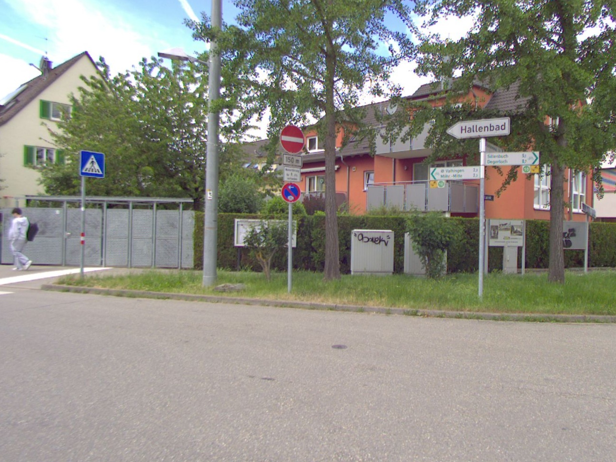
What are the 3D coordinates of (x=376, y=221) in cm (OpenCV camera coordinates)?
(227, -30, 1532)

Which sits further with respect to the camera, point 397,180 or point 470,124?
point 397,180

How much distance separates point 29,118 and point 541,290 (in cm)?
3059

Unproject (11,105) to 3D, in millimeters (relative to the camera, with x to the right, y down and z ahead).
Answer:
(-19055, -7791, 32132)

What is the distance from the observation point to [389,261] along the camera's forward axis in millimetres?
12692

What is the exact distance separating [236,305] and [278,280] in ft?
5.96

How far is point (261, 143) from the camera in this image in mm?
10889

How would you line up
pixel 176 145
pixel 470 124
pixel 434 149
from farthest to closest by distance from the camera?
pixel 176 145
pixel 434 149
pixel 470 124

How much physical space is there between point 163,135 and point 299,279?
11783mm

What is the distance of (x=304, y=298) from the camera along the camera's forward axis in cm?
935

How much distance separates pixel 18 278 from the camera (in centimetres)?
1338

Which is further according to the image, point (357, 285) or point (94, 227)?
point (94, 227)

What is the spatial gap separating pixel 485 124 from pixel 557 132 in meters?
2.93

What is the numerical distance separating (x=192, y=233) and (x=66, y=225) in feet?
13.8

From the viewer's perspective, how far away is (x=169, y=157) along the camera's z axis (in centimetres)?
2017

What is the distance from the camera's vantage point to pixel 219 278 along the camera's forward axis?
1149 centimetres

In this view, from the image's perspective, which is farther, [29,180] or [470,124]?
[29,180]

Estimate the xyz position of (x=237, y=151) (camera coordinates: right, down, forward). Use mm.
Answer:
(-3186, -3527, 21912)

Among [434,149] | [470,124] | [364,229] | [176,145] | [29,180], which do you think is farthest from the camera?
[29,180]

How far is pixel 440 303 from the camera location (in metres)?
8.66

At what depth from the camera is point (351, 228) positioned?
15239mm

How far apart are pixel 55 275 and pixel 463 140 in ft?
38.6

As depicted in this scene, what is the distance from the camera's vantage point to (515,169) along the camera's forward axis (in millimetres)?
11136
